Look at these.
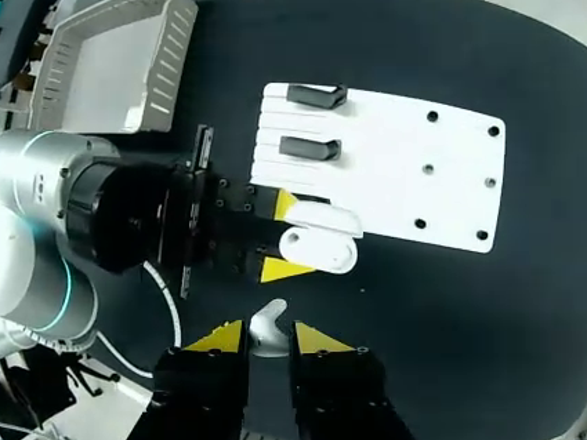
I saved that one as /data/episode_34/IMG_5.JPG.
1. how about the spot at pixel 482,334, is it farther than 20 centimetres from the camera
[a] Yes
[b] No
[a] Yes
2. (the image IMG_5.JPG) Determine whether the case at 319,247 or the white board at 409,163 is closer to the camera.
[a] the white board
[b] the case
[b] the case
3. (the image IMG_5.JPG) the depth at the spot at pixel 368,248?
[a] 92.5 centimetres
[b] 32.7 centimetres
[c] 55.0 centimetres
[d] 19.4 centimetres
[b] 32.7 centimetres
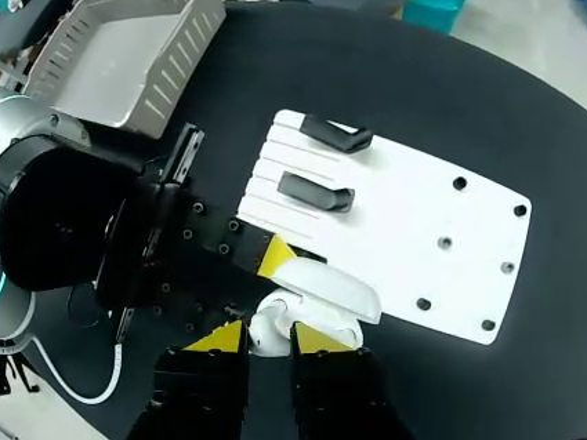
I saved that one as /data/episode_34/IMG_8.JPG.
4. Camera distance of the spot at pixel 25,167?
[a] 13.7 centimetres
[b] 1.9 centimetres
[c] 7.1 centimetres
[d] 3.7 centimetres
[c] 7.1 centimetres
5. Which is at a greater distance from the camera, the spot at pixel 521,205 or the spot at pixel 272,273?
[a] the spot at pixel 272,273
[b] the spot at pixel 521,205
[b] the spot at pixel 521,205
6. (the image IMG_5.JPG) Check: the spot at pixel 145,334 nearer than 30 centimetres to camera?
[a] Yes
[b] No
[b] No
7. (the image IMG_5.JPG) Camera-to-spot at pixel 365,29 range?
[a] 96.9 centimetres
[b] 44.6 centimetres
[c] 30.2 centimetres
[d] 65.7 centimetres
[c] 30.2 centimetres
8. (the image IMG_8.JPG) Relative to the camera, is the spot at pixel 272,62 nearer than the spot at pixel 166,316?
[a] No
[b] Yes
[a] No
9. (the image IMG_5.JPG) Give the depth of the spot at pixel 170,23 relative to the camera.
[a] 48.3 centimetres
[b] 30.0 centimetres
[b] 30.0 centimetres
